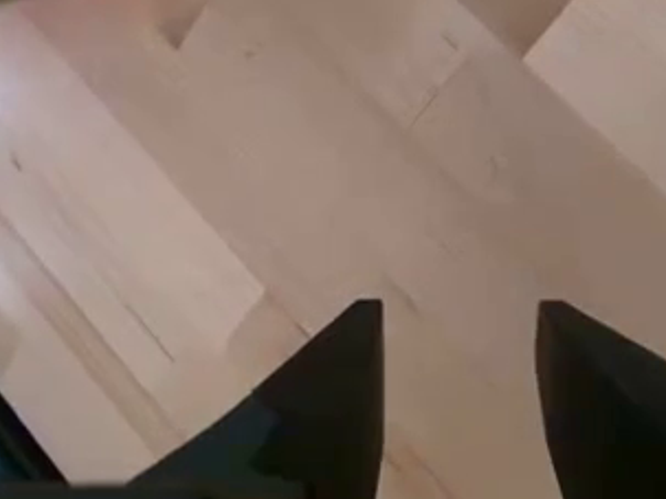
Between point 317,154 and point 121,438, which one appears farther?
point 121,438

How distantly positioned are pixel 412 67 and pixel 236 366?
0.494ft

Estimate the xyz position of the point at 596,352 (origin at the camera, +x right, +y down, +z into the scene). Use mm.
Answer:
(30, 12, 80)

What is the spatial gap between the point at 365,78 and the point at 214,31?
72 mm

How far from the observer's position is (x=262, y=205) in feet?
0.955

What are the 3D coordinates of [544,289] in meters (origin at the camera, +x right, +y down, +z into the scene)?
(0.071, 0.013, 0.234)

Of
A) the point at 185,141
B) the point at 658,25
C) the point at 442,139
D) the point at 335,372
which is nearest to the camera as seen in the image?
the point at 335,372

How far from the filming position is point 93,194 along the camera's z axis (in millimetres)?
346

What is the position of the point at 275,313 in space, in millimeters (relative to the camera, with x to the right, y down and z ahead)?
(-22, 26, 298)

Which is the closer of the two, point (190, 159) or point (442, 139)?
point (442, 139)

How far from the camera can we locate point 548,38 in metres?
0.217

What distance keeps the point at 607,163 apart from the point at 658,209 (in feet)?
0.068

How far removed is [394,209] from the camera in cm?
26.0

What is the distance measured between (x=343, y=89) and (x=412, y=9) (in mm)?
39

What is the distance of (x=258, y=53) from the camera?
0.278 metres

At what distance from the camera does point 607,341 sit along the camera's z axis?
83mm

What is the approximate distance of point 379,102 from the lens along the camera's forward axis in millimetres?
255

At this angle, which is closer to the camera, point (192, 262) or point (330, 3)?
point (330, 3)

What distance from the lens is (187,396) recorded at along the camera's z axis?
336 millimetres

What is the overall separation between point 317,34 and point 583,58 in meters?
0.100

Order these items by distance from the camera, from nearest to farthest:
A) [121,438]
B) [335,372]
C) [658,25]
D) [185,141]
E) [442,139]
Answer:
[335,372], [658,25], [442,139], [185,141], [121,438]

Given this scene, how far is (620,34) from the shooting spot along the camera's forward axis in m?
0.205

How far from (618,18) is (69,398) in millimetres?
322
